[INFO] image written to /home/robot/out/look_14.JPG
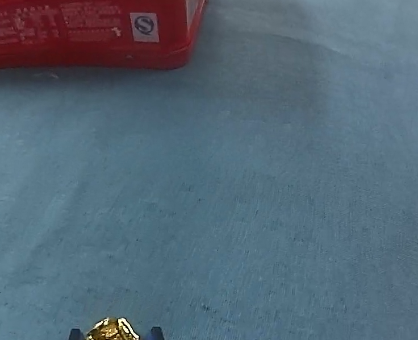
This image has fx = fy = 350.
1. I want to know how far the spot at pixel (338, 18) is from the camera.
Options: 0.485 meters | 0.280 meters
0.280 meters
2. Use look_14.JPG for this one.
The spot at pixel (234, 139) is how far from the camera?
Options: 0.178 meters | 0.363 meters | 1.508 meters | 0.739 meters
0.178 meters
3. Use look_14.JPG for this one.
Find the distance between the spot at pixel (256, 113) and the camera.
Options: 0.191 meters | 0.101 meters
0.191 meters
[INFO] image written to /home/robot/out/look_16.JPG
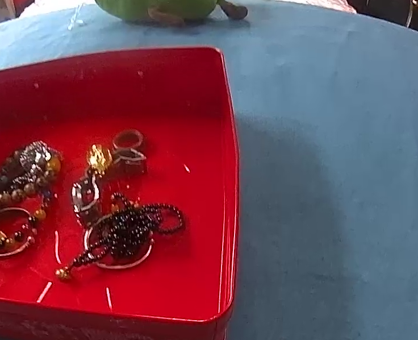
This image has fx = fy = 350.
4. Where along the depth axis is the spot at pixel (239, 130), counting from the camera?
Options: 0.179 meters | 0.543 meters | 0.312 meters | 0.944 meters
0.312 meters
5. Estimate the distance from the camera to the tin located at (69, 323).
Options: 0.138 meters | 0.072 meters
0.138 meters
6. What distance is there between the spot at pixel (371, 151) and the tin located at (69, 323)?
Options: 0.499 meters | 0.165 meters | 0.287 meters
0.287 meters
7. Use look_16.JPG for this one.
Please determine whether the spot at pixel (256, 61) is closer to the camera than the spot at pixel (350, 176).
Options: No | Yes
No
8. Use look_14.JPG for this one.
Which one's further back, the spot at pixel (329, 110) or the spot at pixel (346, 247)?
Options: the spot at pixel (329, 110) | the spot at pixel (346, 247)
the spot at pixel (329, 110)
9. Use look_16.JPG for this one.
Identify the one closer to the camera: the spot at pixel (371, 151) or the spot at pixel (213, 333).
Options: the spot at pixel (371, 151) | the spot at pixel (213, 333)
the spot at pixel (213, 333)
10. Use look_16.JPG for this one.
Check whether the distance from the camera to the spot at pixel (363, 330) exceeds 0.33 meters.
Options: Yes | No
No
